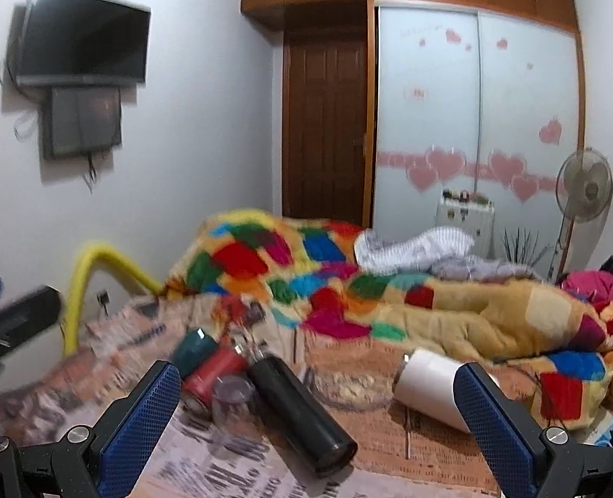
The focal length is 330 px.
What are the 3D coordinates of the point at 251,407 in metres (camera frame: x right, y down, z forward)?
(-0.067, 0.188, 0.354)

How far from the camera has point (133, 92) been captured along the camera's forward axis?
135.5 cm

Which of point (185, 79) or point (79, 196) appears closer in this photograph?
point (79, 196)

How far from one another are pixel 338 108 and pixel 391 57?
2.798 ft

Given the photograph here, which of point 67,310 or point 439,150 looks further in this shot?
point 439,150

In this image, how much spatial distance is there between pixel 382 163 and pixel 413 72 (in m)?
0.699

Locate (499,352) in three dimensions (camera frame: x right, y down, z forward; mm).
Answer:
(443, 228, 624)

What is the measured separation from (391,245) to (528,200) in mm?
1391

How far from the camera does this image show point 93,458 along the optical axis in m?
0.062

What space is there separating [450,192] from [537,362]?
5.028 ft

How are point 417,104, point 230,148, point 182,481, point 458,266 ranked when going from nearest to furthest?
point 182,481 → point 458,266 → point 417,104 → point 230,148

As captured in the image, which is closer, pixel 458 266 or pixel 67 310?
pixel 458 266

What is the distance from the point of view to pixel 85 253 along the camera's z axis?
121.8cm

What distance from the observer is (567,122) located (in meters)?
1.566

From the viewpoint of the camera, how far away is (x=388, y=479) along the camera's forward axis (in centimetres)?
30.5

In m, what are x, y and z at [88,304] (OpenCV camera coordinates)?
(-1.024, 0.236, 1.264)

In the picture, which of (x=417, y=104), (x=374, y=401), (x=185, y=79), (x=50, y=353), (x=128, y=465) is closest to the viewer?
(x=128, y=465)

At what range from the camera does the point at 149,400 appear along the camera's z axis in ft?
0.304

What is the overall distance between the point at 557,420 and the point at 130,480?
2.332 feet

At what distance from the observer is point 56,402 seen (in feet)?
1.456

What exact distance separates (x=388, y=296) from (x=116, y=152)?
1377 mm

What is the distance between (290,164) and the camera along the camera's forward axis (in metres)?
3.033

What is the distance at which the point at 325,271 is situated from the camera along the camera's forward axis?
1.049 metres
